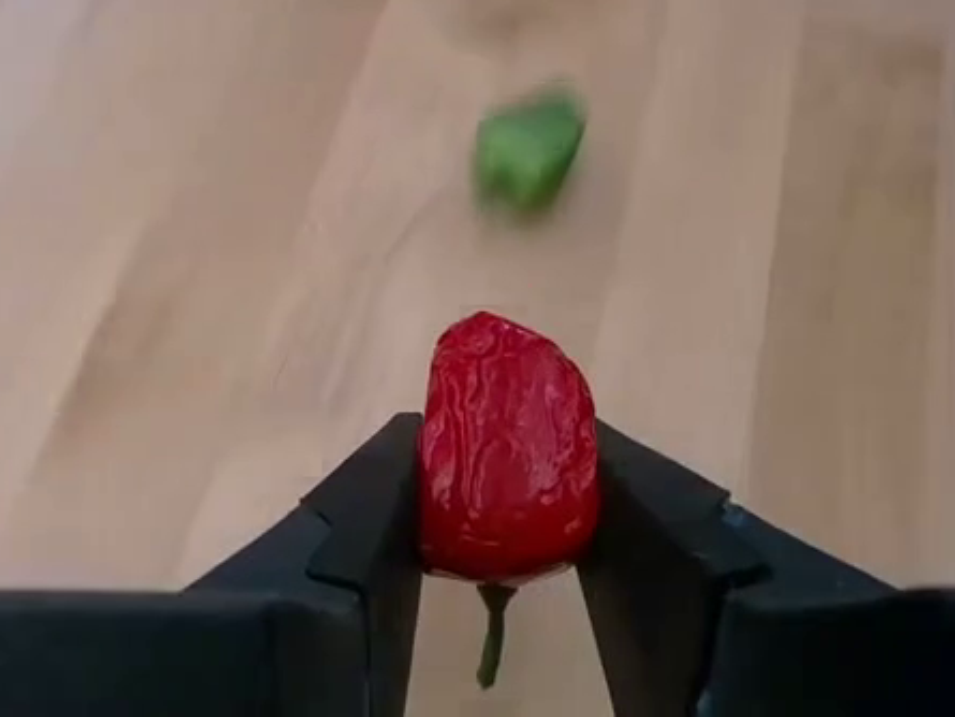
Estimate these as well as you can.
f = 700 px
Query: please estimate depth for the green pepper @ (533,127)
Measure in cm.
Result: Approx. 19.6cm.
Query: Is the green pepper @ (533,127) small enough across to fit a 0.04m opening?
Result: Yes.
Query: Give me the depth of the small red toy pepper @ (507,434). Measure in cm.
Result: Approx. 9.2cm.
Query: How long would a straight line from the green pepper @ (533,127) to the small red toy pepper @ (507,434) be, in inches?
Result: Approx. 5.0in.
